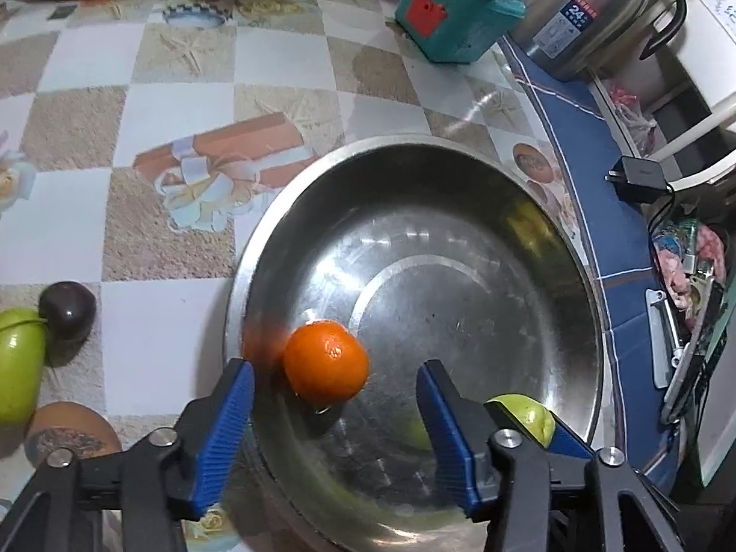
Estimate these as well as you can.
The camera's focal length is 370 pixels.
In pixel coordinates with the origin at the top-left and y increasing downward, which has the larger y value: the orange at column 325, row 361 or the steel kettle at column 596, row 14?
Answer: the orange
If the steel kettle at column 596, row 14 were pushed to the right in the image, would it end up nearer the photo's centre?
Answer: no
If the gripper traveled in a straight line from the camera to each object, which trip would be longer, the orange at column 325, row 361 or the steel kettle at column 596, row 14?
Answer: the steel kettle
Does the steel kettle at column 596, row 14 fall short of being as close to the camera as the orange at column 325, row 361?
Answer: yes
